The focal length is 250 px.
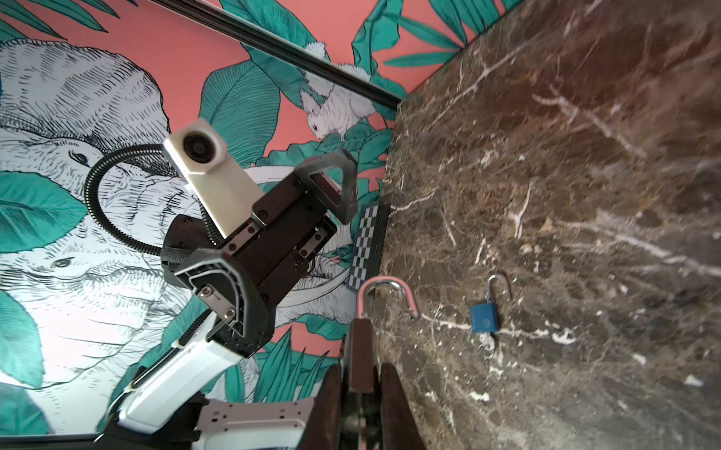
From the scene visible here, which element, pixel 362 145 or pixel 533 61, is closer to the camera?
pixel 533 61

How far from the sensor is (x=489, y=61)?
452 mm

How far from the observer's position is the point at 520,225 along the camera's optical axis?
33.5 centimetres

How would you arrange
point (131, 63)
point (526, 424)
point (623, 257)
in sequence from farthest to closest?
point (131, 63)
point (526, 424)
point (623, 257)

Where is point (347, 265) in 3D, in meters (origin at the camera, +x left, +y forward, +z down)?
(0.034, 0.816, 0.098)

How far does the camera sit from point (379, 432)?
0.071m

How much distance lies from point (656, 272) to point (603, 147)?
128 millimetres

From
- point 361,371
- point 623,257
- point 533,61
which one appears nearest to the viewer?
point 361,371

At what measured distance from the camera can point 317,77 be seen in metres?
0.756

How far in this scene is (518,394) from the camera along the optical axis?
0.967 feet

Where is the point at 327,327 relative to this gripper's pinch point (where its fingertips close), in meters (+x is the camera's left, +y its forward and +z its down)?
(0.094, 0.709, 0.229)

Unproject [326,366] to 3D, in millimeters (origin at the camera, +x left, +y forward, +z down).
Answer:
(100, 810, 399)

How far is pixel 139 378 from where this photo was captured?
0.341 meters

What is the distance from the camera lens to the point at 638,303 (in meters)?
0.219

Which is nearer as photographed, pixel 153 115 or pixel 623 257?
pixel 623 257

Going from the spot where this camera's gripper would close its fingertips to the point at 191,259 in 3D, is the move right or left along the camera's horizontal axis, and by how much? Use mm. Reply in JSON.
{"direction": "left", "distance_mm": 103}

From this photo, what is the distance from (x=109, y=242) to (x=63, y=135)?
23.4cm

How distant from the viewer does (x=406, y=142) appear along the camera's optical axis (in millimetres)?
685

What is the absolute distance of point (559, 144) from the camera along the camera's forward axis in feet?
1.015

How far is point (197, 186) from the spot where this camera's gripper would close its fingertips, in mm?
180

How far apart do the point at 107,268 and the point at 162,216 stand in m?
0.159

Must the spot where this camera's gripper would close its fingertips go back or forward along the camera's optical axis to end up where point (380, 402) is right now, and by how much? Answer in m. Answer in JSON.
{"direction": "back", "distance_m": 0.023}

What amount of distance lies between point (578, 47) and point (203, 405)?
2.345 feet

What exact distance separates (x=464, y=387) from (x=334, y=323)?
0.507 metres

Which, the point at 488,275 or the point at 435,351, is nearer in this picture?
the point at 488,275

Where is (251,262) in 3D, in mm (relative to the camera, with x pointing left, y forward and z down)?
(87, 206, 22)

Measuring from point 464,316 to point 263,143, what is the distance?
0.644 meters
